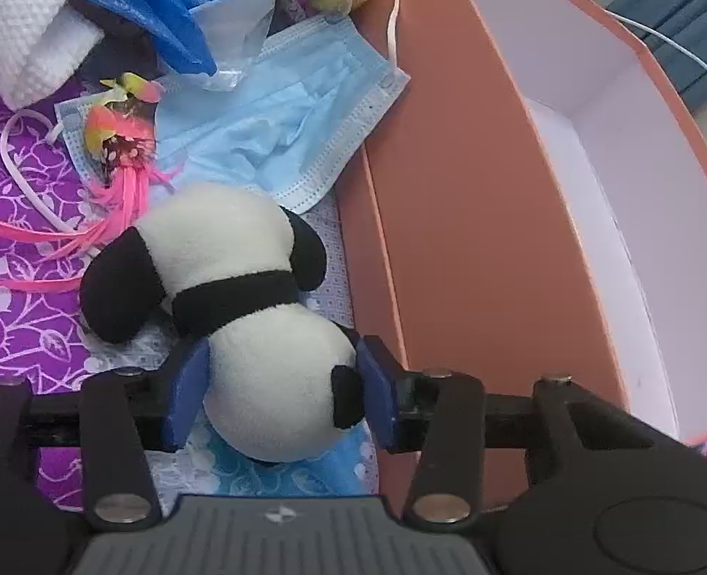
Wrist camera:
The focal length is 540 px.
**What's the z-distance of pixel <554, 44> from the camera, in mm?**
Its depth is about 413 mm.

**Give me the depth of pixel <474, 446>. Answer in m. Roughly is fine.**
Roughly 0.08 m.

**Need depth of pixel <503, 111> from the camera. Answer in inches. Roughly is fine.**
Approximately 7 in.

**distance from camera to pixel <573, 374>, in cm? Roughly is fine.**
Roughly 15 cm.

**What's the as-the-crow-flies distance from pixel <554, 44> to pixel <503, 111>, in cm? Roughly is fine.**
My estimate is 29 cm.

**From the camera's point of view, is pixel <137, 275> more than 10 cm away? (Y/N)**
Y

